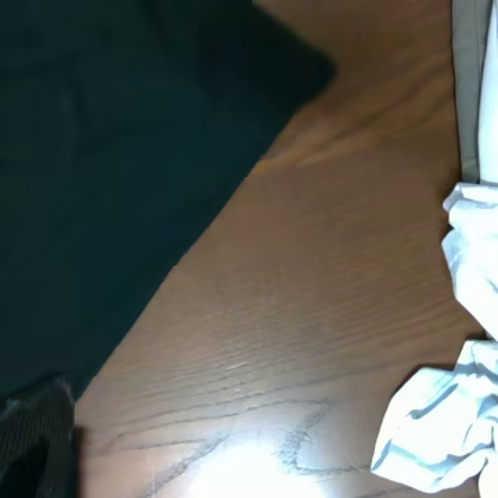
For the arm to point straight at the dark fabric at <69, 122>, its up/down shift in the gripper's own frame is 1.4 centimeters up.
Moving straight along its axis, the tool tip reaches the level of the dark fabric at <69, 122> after 29.1 centimeters.
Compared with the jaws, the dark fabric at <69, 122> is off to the left.
